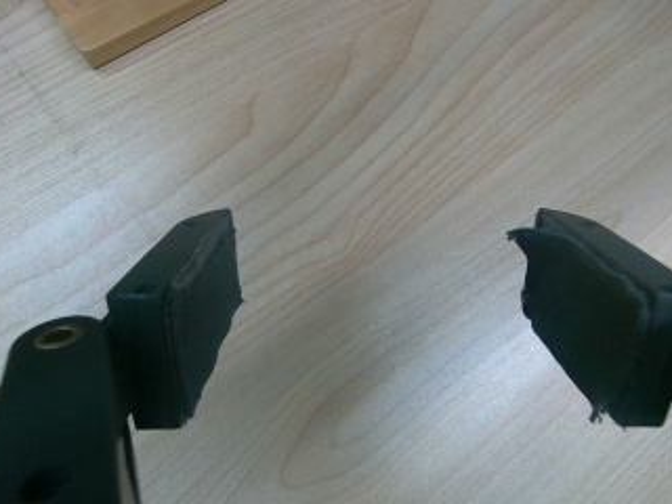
Compute the depth of point x=154, y=116 in camera coordinates.
A. 18.8 centimetres
B. 28.5 centimetres
C. 12.4 centimetres
D. 8.2 centimetres
Answer:
A
Compute the depth of point x=284, y=208 in camera coordinates.
A. 8.9 centimetres
B. 18.3 centimetres
Answer:
B
Compute the depth of point x=26, y=72 in camera coordinates.
A. 18.8 centimetres
B. 41.2 centimetres
Answer:
A
Compute the depth of point x=343, y=200 in camera coordinates.
A. 31.0 centimetres
B. 18.6 centimetres
C. 51.7 centimetres
Answer:
B
